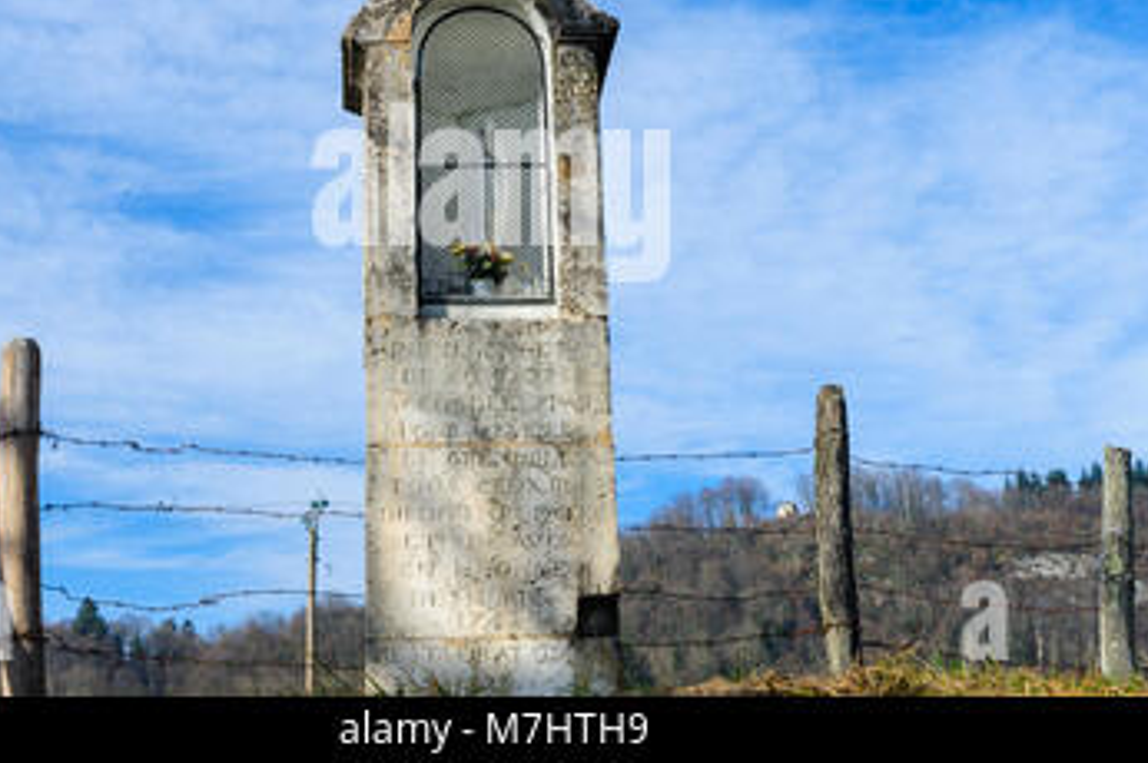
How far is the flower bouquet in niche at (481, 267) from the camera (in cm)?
771.9
